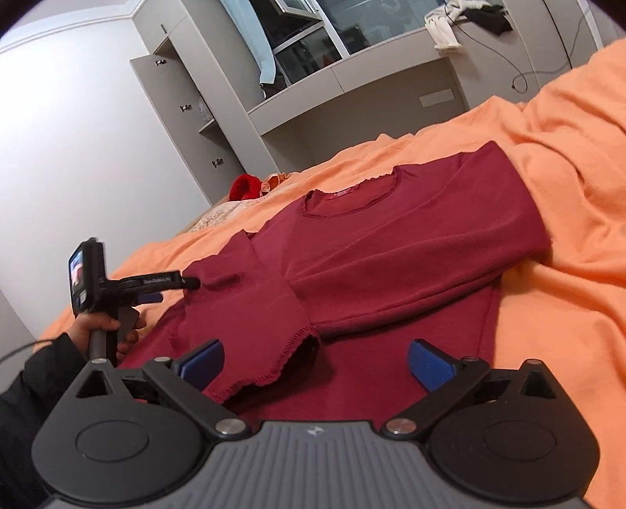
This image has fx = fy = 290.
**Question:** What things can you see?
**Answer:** I can see a dark red long-sleeved top, an orange bedsheet, a hand holding a black gripper device, grey cabinets, a window and a light blue curtain.

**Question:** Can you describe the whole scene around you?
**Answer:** I'm looking over a bed covered with an orange sheet, where a dark red long-sleeved top is laid out with one sleeve folded across it. On the left, a hand in a black sleeve holds a black gripper device with a small screen. Behind the bed are a white wall, grey built-in cabinets with an open door, and a window with a light blue curtain.

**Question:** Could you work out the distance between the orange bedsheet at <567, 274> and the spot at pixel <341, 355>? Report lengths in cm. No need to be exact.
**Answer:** 15

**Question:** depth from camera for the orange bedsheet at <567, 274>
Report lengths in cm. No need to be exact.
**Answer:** 13

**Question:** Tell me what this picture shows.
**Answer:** A dark red top lies on an orange bedsheet while a person's hand holds a black gripper device beside it.

